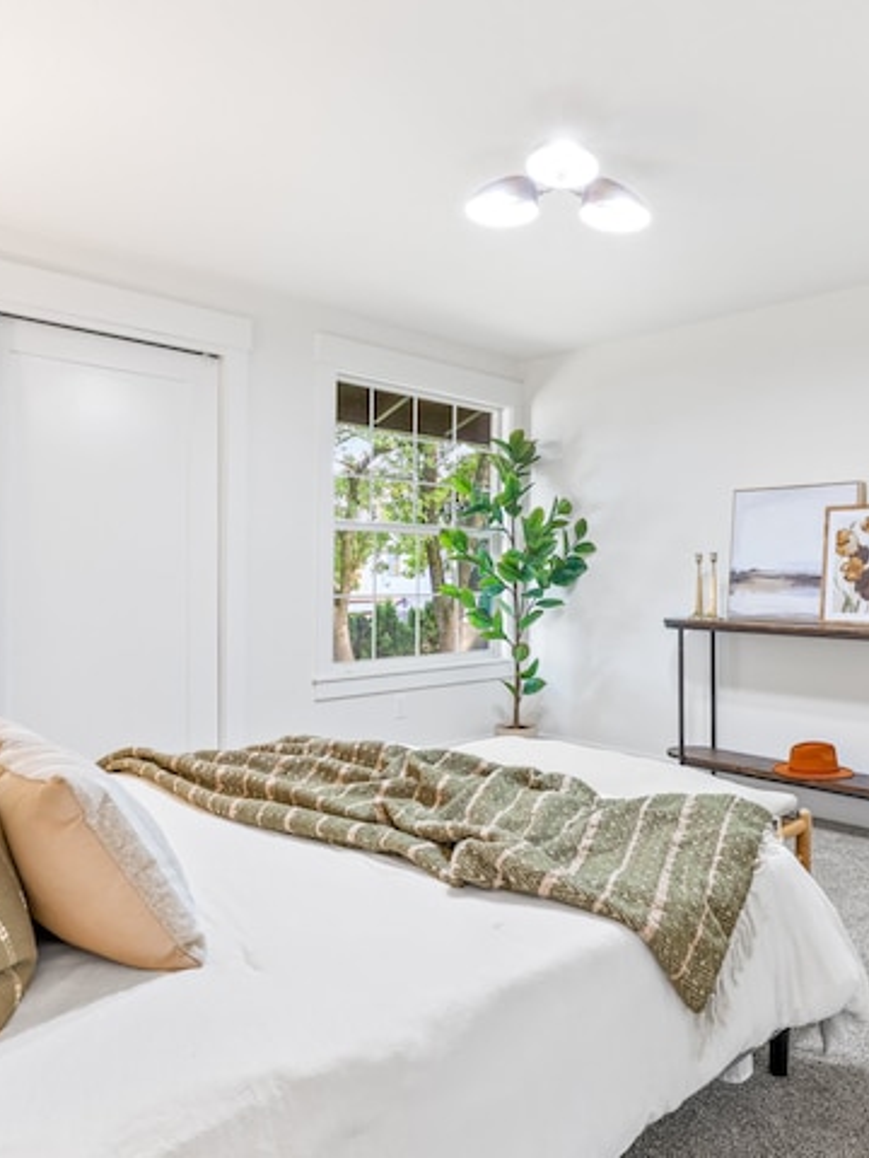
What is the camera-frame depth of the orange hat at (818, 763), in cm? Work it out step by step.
Edges: (774, 770), (852, 771)
Real size parallel to the image plane ~ 33.1 cm
Apparent size = sqrt((852 - 774)**2 + (771 - 770)**2) = 78 px
Focal length ~ 870 px
Depth = focal length * real size / apparent size = 870 * 33.1 / 78 = 369.2 cm
